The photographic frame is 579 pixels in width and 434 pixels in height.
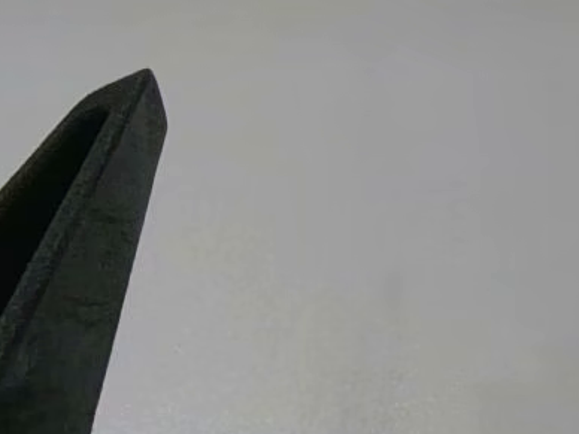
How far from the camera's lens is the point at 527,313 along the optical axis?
292 mm

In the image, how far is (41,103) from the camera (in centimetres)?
42.1

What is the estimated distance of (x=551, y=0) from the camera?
1.355 ft

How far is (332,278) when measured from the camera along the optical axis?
0.321 meters

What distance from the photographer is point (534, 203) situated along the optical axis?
326 mm

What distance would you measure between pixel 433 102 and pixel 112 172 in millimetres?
274

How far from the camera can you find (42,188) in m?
0.110

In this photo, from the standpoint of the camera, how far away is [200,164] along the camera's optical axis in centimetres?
37.4

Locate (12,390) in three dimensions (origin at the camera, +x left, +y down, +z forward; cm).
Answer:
(2.3, 1.5, 8.9)

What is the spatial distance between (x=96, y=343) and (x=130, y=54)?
0.342 m

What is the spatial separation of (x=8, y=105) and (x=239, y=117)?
0.103m

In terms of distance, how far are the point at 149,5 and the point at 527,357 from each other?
267mm

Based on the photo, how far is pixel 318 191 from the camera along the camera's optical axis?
0.352 meters

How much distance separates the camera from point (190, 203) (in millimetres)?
359

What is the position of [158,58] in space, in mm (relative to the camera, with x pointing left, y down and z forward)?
(55, -69, 430)

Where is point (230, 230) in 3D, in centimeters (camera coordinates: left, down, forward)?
(1.9, 0.4, 34.5)

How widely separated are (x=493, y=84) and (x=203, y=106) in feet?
0.386

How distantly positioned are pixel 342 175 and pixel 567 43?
116mm
